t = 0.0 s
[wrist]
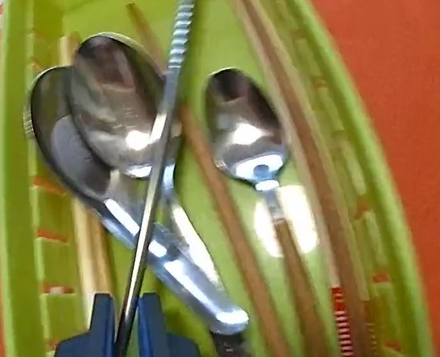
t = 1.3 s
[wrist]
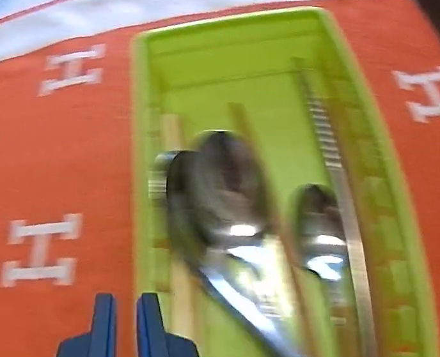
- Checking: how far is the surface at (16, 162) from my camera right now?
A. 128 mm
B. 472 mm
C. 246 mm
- C
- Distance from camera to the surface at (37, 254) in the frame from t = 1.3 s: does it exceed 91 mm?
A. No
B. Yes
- B
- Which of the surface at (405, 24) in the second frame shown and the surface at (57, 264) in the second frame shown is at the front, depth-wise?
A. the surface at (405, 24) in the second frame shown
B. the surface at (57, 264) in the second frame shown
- B
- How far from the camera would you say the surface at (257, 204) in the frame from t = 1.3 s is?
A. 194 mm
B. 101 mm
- A
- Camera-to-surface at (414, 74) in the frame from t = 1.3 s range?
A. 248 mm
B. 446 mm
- A
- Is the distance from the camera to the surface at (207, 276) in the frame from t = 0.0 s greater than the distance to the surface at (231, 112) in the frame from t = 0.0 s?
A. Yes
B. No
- B
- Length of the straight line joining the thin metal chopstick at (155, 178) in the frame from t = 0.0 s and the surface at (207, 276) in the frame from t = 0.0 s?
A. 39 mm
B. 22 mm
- A
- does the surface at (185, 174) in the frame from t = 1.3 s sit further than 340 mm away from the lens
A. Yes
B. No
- B
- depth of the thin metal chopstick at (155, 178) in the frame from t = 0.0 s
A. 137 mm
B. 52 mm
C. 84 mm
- A
